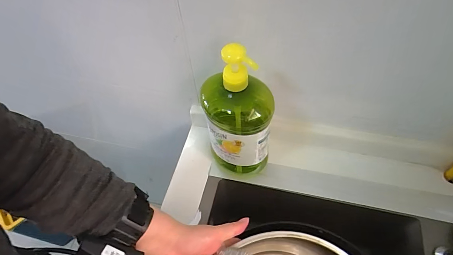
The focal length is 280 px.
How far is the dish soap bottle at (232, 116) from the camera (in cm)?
47.0
